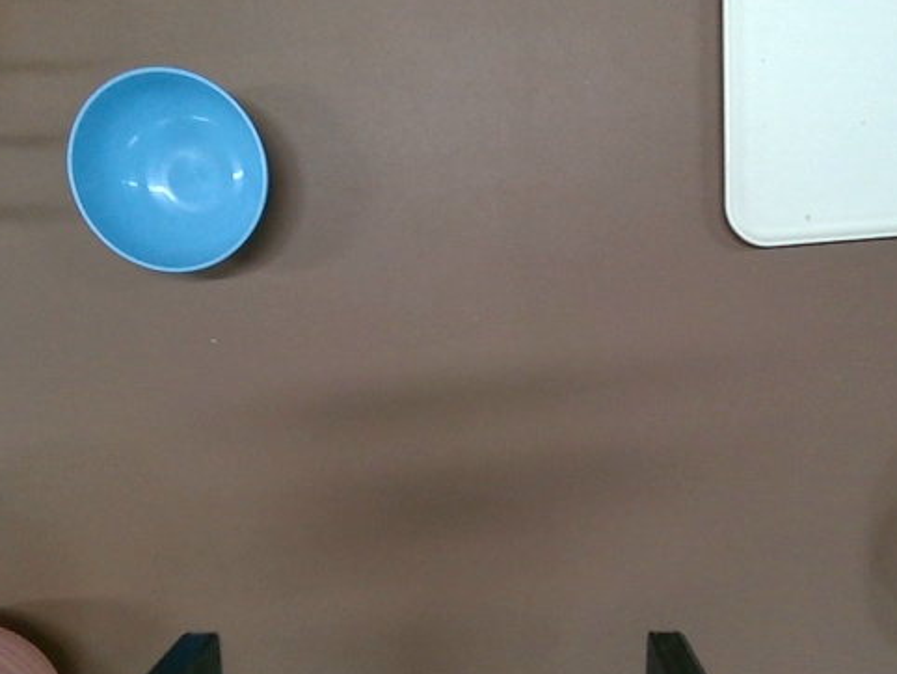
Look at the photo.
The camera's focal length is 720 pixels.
1. Pushing the blue bowl at [168, 172] leftward: does that bring it nearer the image centre?
no
2. If the blue bowl at [168, 172] were pushed sideways toward the image's nearest edge, would it go left or right?
left
